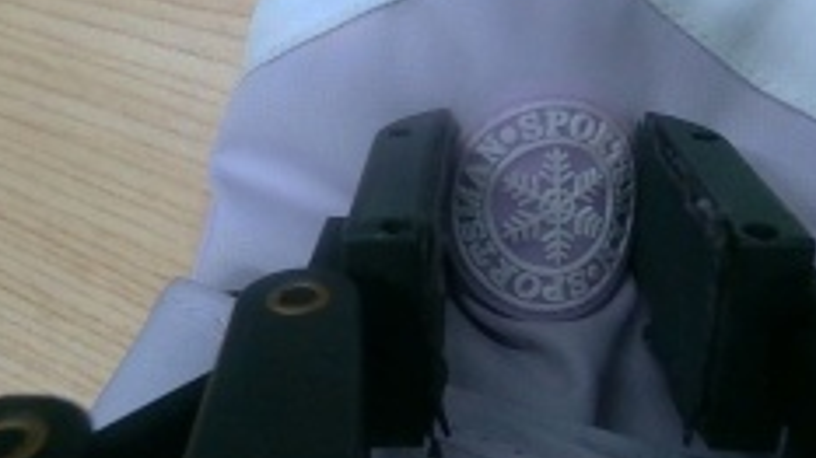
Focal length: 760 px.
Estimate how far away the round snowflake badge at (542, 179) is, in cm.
9.0
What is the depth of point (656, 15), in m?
0.103
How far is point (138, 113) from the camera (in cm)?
14.0
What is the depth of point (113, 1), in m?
0.151
